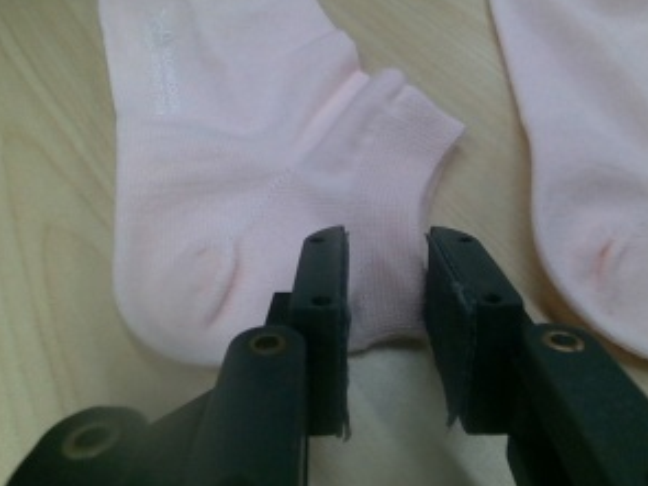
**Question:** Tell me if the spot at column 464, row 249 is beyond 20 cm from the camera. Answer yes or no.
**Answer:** No

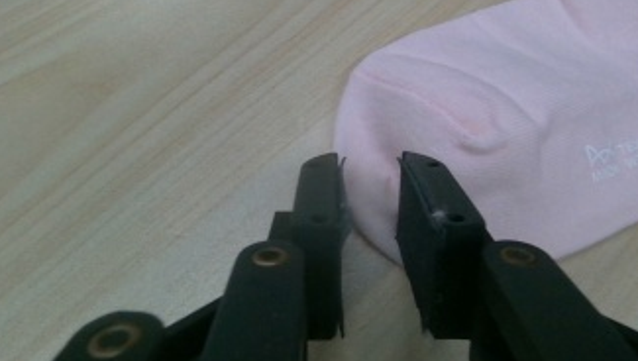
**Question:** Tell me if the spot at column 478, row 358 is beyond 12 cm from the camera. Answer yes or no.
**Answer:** No

